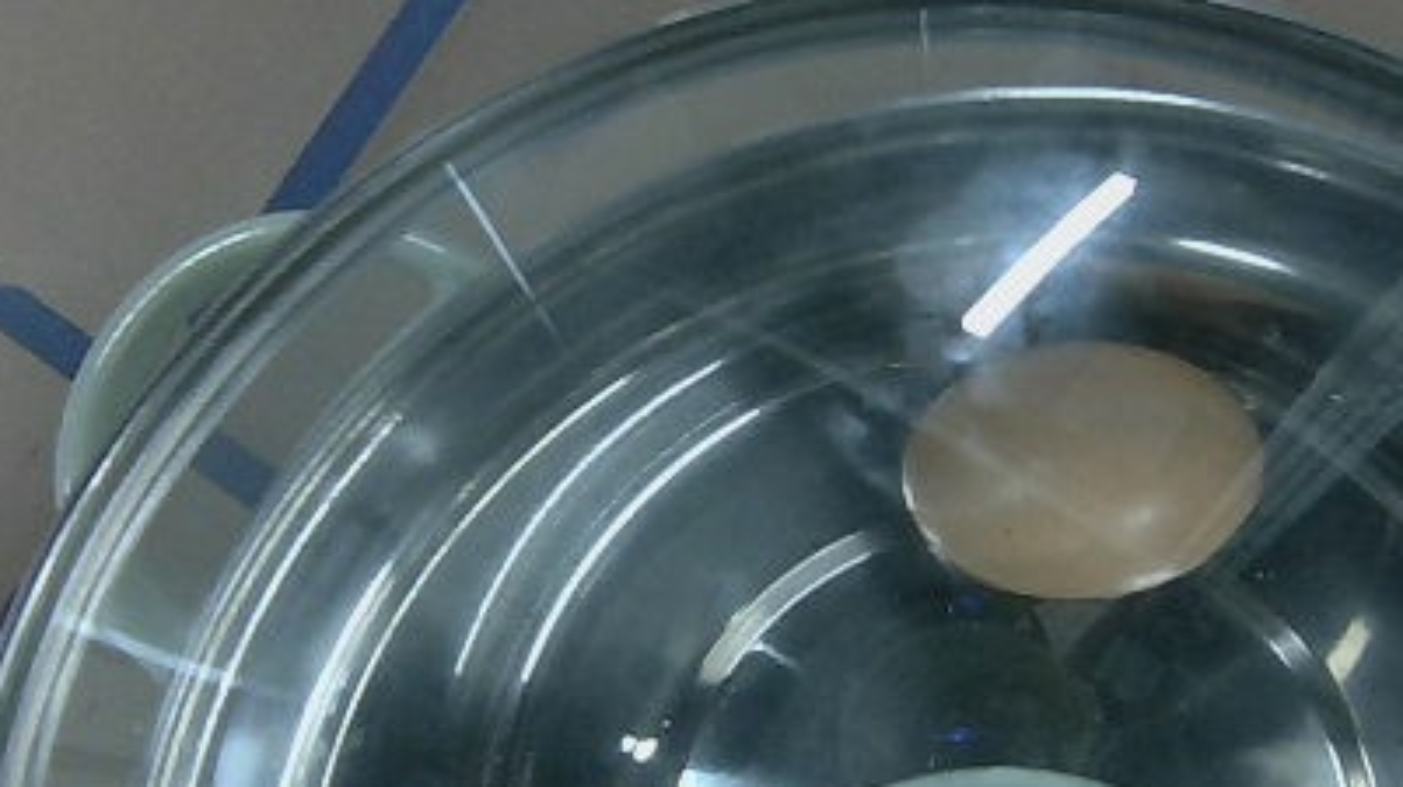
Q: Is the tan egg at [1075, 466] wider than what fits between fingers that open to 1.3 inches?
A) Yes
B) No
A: A
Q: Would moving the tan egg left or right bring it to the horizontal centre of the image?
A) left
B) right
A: A
